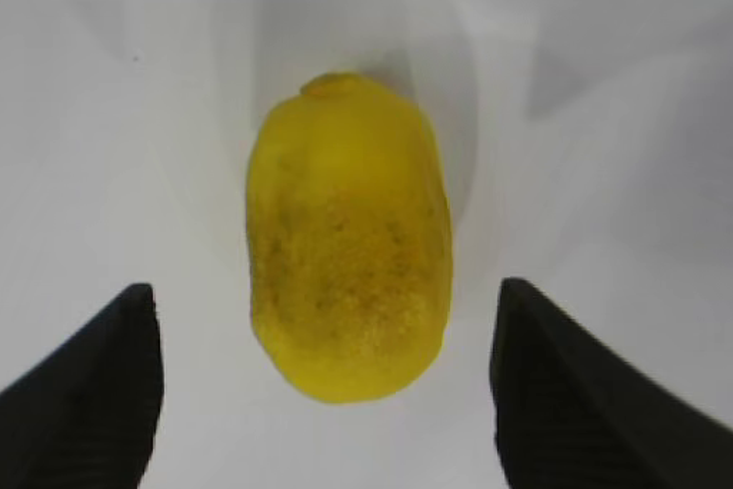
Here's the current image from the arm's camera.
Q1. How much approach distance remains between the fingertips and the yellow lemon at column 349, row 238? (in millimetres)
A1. 10 mm

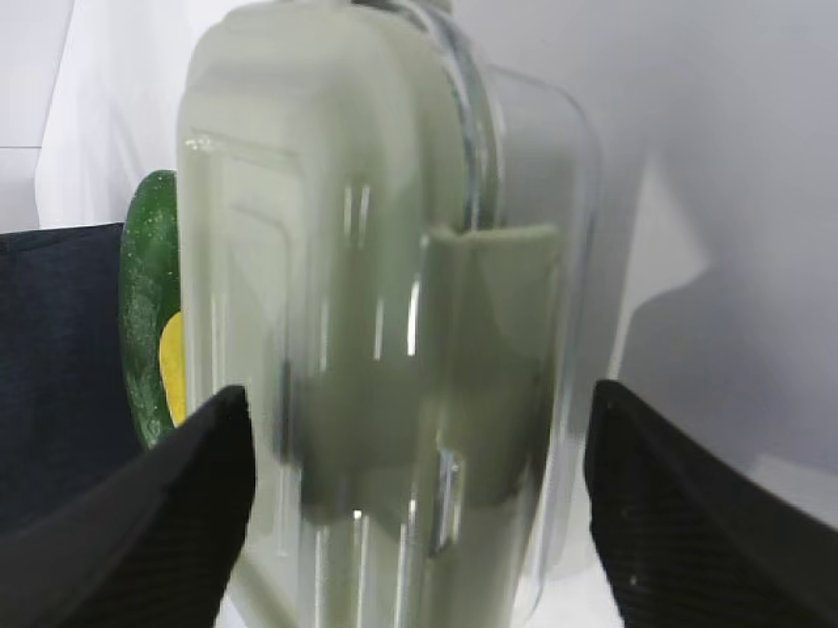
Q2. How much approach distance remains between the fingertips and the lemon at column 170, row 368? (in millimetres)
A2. 119 mm

